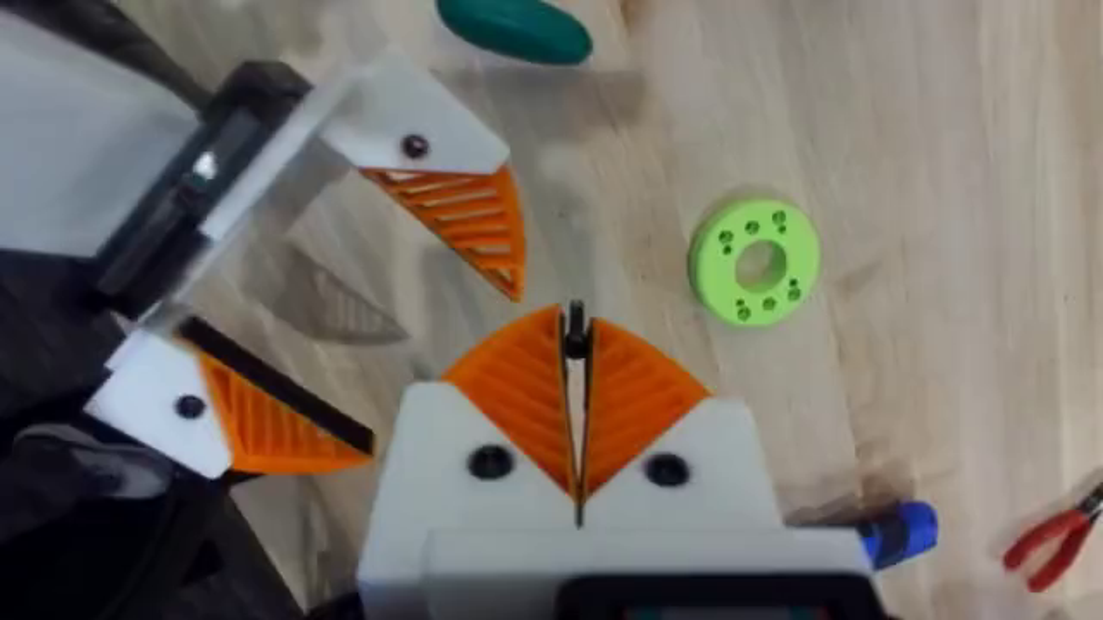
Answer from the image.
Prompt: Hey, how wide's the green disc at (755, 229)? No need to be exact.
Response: 9 centimetres

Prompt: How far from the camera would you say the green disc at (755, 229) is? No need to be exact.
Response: 42 centimetres

